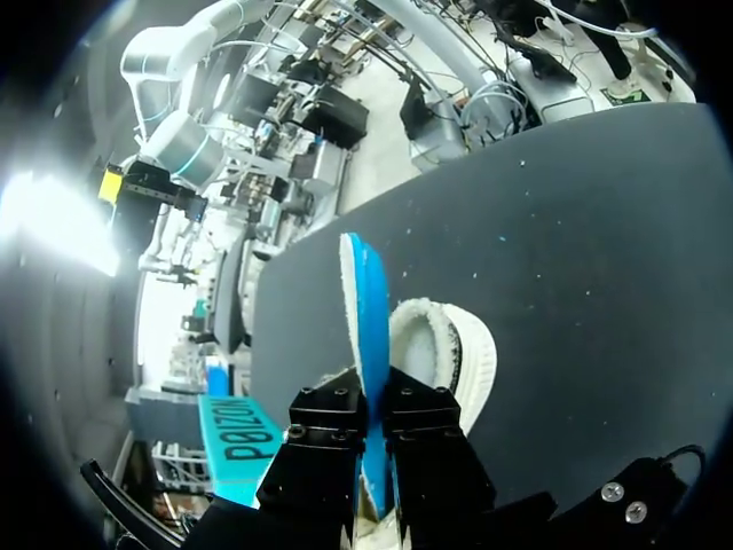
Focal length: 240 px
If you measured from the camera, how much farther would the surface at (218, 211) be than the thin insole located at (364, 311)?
roughly 3.236 m
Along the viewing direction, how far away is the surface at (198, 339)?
roughly 3.828 m
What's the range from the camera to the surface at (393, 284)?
roughly 0.238 m
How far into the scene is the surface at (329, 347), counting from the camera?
roughly 0.304 m
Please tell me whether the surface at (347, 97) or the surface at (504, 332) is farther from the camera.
the surface at (347, 97)
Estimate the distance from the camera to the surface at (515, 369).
roughly 0.133 m
